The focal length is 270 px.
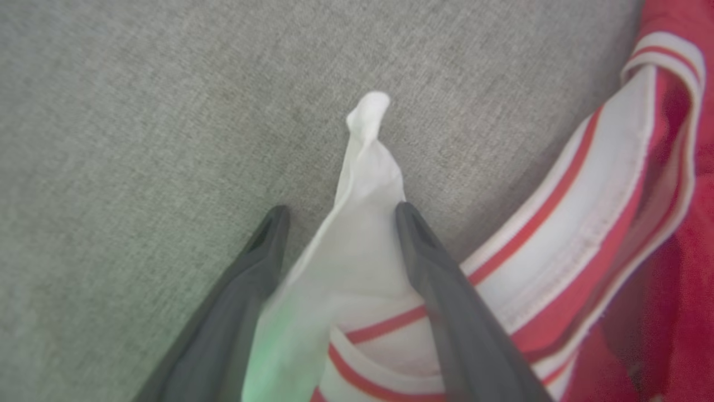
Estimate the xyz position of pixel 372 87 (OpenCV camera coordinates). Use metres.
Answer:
(0.006, -0.038, 0.098)

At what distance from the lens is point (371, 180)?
0.314ft

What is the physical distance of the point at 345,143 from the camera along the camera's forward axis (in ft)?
0.32

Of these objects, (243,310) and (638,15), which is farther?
(638,15)

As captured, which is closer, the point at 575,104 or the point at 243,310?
the point at 243,310

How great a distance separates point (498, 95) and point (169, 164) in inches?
4.75

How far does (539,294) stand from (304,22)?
115mm

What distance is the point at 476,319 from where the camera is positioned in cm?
6.0

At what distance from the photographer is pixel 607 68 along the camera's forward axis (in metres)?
0.11

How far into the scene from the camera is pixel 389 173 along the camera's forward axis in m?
0.10

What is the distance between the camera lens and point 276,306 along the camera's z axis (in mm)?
86

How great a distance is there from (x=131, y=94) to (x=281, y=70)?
0.05 metres

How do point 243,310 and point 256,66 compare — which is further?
point 256,66

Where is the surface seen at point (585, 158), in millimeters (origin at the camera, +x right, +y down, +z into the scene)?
(74, -11, 85)

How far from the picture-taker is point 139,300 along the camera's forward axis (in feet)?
0.30

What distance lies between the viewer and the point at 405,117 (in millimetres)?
98

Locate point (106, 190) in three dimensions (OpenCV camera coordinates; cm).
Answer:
(-8.6, -0.1, 9.2)

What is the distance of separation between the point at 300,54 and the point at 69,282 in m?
0.11

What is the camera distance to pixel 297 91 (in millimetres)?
96

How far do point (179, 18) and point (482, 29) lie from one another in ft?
0.36

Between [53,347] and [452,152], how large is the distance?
159mm
